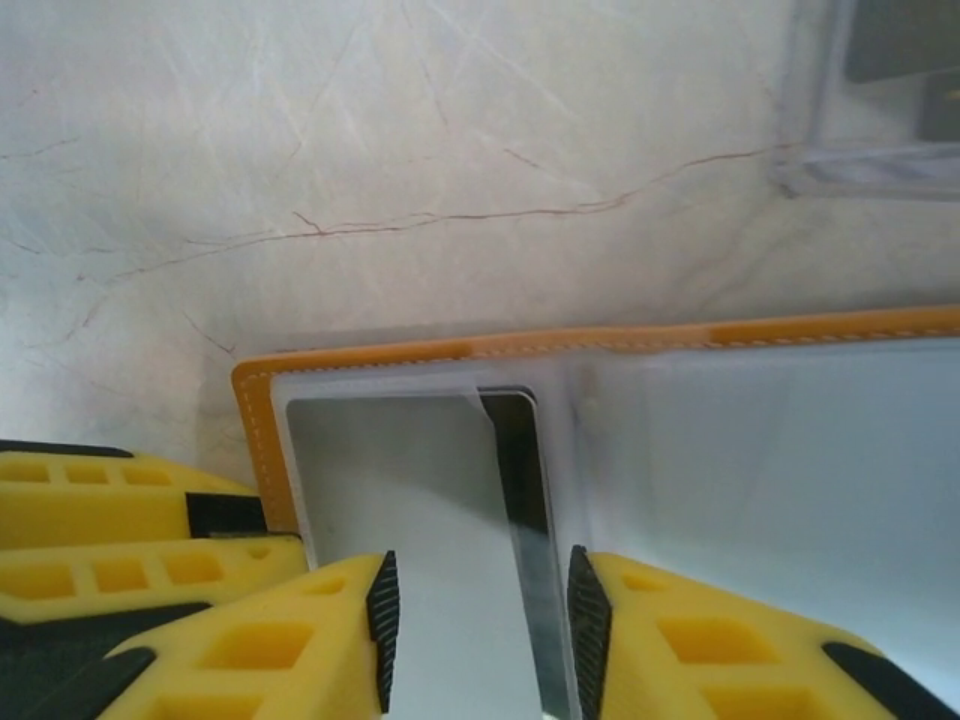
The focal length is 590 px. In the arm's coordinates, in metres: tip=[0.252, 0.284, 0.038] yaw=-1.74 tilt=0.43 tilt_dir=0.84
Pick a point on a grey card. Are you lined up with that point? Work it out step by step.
Grey card: pixel (450, 600)
Where the gripper would land: (520, 523)
Gap right in the picture ≈ -0.015 m
Gap up in the picture ≈ -0.021 m
Picture right, in the arm's axes = (cos(yaw), sin(yaw)) = (cos(-1.74), sin(-1.74)) = (-0.168, -0.986)
Picture up, in the arm's axes = (-sin(yaw), cos(yaw)) = (0.986, -0.168)
Move = gap right × picture right + gap up × picture up = -0.015 × (-0.168, -0.986) + (-0.021) × (0.986, -0.168) = (-0.018, 0.018) m
New position = tip + move = (0.252, 0.284) + (-0.018, 0.018) = (0.234, 0.302) m
Distance to move = √((-0.018)² + 0.018²) = 0.025 m
Lined up (within 0.02 m)? 0.025 ≥ 0.02, so no
